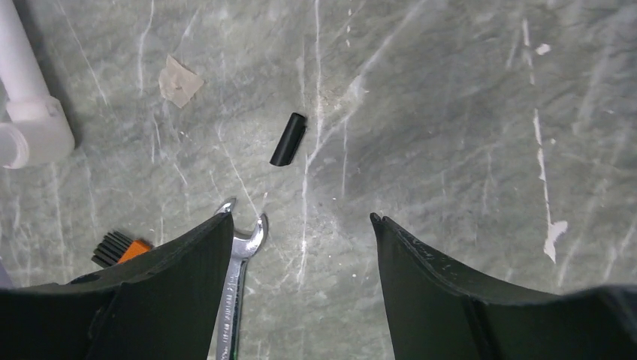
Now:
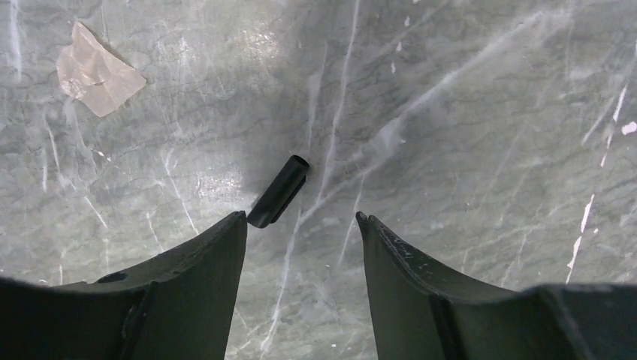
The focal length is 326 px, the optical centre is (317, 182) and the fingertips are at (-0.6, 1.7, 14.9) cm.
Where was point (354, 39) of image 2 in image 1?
[319, 30]
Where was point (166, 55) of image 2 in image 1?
[214, 64]
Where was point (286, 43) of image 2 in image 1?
[279, 42]
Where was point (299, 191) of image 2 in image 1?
[302, 139]
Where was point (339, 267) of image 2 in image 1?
[343, 199]
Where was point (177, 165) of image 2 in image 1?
[225, 133]
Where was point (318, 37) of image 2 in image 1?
[297, 34]
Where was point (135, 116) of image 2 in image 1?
[199, 105]
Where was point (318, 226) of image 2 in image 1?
[321, 165]
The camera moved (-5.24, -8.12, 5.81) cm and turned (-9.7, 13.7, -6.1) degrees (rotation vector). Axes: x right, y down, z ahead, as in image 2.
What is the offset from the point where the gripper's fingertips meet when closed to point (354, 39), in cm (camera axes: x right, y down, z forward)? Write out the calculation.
Same point in image 1: (319, 30)
Lens distortion: small
With the camera's turn undone = (319, 30) rotated by (9.7, -13.7, 6.1) degrees = (257, -52)
Parallax in x = 257 - 354 = -97 px
Pixels from centre = 257 - 317 = -60 px
Depth = (focal length × move right - pixels from centre × move ahead) / parallax = (326 × (-5.24) - (-60) × 5.81) / (-97) = (-1708.24 - (-348.6)) / (-97) = -1359.64 / (-97) = 14.0 cm
Right of the camera = (x - centre x) × depth / focal length = (354 - 317) × 14.0 / 326 = 1.6 cm
Down from the camera = (y - centre y) × depth / focal length = (39 - 182) × 14.0 / 326 = -6.1 cm
Offset = (right, down, depth) - fingertips = (1.6, -6.1, 14.0) - (-0.6, 1.7, 14.9) = (2.2, -7.8, -0.9) cm
Between the fingers? no
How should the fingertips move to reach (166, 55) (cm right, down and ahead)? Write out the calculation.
Same point in image 1: (214, 64)
Lens distortion: small
With the camera's turn undone = (214, 64) rotated by (9.7, -13.7, 6.1) degrees = (125, -40)
Parallax in y = -40 - 55 = -95 px
Pixels from centre = -40 - 182 = -222 px
Depth = (focal length × move down - pixels from centre × move ahead) / parallax = (326 × (-8.12) - (-222) × 5.81) / (-95) = (-2647.12 - (-1289.82)) / (-95) = -1357.3 / (-95) = 14.3 cm
Right of the camera = (x - centre x) × depth / focal length = (166 - 317) × 14.3 / 326 = -6.6 cm
Down from the camera = (y - centre y) × depth / focal length = (55 - 182) × 14.3 / 326 = -5.6 cm
Offset = (right, down, depth) - fingertips = (-6.6, -5.6, 14.3) - (-0.6, 1.7, 14.9) = (-6.0, -7.3, -0.6) cm
Between the fingers? no
